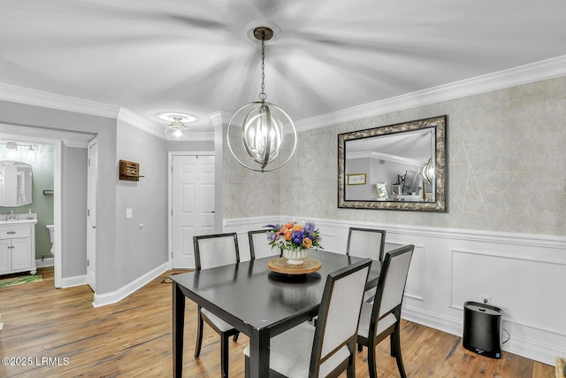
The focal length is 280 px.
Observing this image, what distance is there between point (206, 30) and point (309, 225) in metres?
1.50

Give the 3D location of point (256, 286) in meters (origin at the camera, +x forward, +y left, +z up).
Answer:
(1.82, 0.17, -0.63)

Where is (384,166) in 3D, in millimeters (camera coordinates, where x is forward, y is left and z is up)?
(3273, -1186, 259)

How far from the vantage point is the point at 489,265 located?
255 centimetres

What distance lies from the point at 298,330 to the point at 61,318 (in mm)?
2869

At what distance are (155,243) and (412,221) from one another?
12.4 ft

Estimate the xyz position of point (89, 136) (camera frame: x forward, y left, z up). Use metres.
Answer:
(3.67, 2.54, 0.69)

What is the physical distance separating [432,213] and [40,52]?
146 inches

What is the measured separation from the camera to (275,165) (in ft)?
14.7

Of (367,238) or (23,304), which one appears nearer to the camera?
(367,238)

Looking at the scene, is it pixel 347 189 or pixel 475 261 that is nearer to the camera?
pixel 475 261

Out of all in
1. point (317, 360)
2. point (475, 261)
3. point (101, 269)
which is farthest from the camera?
point (101, 269)

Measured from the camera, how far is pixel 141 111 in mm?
3656

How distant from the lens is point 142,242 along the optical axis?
4145 millimetres

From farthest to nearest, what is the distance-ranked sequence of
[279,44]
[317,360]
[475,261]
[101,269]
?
[101,269]
[475,261]
[279,44]
[317,360]

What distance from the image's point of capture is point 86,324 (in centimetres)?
290

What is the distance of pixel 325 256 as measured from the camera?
2689 millimetres

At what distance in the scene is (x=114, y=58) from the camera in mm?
2213

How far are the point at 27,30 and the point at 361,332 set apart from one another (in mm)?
2953

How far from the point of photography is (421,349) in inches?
96.9

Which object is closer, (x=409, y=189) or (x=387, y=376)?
(x=387, y=376)

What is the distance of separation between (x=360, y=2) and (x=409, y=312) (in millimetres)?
2966

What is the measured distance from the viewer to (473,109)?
2.65 m
